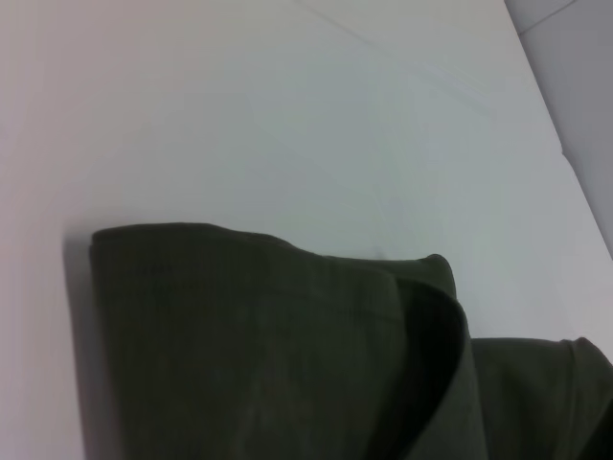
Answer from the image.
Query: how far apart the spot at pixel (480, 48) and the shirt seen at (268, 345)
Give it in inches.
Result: 23.1 in.
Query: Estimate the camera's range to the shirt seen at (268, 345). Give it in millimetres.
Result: 185 mm.
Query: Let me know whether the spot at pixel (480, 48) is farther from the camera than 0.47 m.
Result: Yes.
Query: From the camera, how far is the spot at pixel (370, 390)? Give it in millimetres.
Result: 210 mm.
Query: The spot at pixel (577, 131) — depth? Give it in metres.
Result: 0.787 m.
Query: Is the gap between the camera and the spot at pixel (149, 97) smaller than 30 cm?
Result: Yes.
